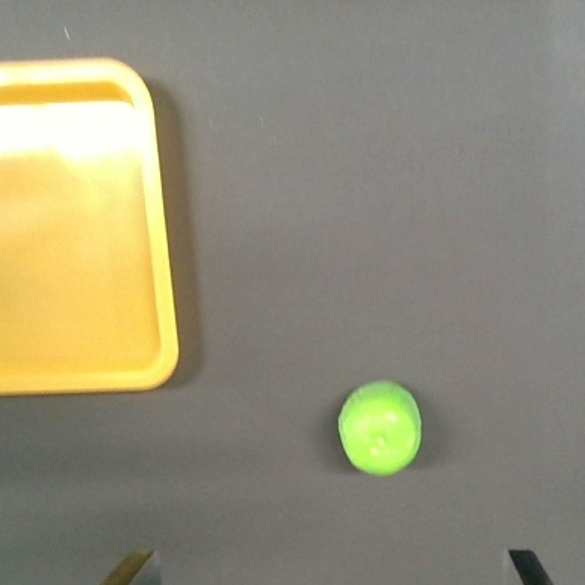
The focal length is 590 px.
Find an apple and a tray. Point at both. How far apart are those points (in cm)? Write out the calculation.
Apple: pixel (381, 428), depth: about 47.5 cm
Tray: pixel (23, 241), depth: about 50.9 cm
Difference in the image plane: about 35.1 cm
Depth difference = 50.9 - 47.5 = 3.4 cm
Distance = sqrt(difference in the image plane^2 + depth difference^2) = sqrt(35.1^2 + 3.4^2) = 35.3 cm
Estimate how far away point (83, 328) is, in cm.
52.6
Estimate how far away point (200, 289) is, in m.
0.520
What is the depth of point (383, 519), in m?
0.565
